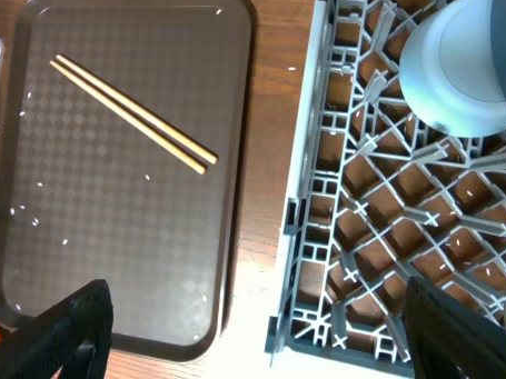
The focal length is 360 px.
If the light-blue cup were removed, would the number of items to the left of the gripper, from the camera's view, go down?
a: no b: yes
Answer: a
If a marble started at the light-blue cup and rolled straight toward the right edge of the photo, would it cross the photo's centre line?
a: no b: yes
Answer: a
